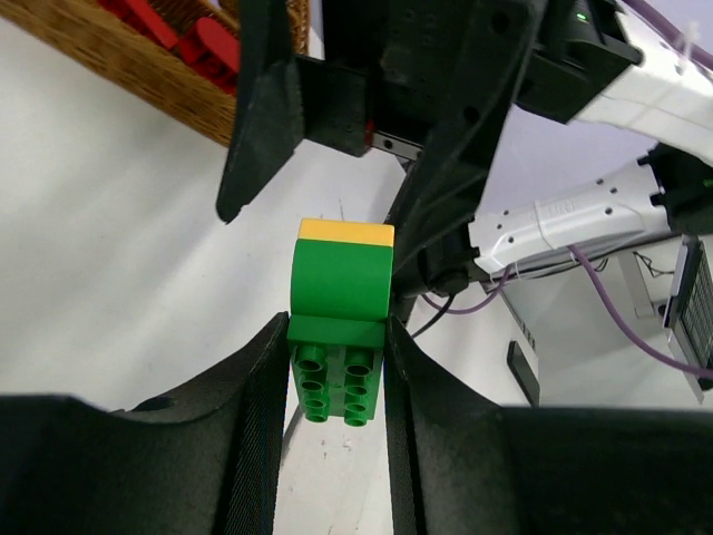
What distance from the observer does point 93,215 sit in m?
0.331

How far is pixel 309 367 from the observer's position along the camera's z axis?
0.140 meters

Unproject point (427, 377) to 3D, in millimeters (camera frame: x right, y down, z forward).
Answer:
(15, 22, 92)

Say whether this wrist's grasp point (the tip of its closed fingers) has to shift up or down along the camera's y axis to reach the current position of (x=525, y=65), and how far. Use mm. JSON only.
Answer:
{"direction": "up", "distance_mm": 92}

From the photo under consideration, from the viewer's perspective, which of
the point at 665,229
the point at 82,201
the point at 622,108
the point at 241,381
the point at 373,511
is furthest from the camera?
the point at 373,511

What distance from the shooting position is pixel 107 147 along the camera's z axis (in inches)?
13.98

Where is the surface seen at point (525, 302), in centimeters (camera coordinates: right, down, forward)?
(40.8, 7.7, 104.2)

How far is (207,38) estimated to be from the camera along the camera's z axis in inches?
15.39

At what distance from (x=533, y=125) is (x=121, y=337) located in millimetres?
667

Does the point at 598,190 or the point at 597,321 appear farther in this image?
the point at 597,321

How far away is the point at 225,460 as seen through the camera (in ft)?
0.237

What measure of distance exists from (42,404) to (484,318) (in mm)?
891

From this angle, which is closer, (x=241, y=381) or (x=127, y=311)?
(x=241, y=381)

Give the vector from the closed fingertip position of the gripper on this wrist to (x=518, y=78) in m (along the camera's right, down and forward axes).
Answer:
(0.066, -0.088, 0.010)

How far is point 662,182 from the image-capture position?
0.411 meters

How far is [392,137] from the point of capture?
22.6 cm

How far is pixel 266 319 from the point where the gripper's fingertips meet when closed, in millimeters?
301

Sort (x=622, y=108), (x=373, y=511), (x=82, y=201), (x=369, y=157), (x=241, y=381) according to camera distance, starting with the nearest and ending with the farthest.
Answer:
1. (x=241, y=381)
2. (x=622, y=108)
3. (x=82, y=201)
4. (x=373, y=511)
5. (x=369, y=157)

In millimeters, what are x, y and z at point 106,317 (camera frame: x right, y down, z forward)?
(-183, 34, 319)

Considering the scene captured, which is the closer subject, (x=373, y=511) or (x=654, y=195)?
(x=654, y=195)

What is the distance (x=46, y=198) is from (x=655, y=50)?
420 mm

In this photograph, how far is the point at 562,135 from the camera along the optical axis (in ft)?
2.302

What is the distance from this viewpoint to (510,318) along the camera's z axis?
99.3 cm

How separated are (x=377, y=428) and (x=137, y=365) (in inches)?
11.75

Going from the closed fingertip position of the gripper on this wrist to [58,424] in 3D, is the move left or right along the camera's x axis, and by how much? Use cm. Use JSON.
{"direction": "left", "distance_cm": 2.0}

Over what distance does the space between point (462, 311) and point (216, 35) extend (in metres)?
0.581

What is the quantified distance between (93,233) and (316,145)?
12.96 inches
